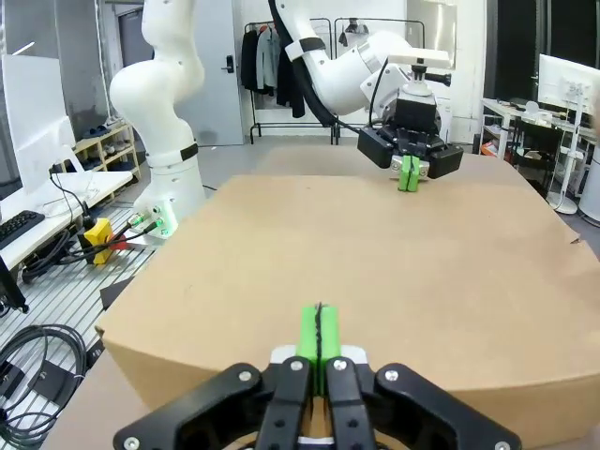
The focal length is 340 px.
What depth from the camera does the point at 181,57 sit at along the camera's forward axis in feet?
1.882

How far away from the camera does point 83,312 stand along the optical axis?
52.5cm

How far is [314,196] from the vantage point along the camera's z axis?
1.034 feet

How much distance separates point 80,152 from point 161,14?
2632 millimetres

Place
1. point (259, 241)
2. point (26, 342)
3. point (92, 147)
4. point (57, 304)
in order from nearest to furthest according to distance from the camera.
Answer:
point (259, 241) < point (26, 342) < point (57, 304) < point (92, 147)

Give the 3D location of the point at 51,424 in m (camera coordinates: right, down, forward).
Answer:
(-0.343, 0.264, 0.311)

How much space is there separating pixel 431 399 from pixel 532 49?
4443 mm

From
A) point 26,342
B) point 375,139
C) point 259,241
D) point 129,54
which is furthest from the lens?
point 129,54

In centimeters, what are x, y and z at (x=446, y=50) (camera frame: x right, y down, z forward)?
(162.7, -202.6, 308.3)

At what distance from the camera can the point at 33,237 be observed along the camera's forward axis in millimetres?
649

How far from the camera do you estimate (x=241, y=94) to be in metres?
3.563

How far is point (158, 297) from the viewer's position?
0.640ft

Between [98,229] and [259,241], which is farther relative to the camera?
[98,229]

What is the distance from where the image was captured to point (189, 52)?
582 mm

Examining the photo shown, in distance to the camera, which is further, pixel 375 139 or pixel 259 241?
pixel 375 139

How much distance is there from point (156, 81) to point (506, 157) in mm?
2774

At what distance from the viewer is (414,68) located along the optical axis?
13.75 inches

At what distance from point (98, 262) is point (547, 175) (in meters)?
3.041

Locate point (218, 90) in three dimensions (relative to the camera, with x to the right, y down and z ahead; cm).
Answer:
(-90.9, -159.4, 345.1)

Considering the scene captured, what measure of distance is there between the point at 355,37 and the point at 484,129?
64.13 inches

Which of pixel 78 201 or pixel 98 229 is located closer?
pixel 98 229

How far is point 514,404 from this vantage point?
0.440ft

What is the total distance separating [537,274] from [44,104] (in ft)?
4.081
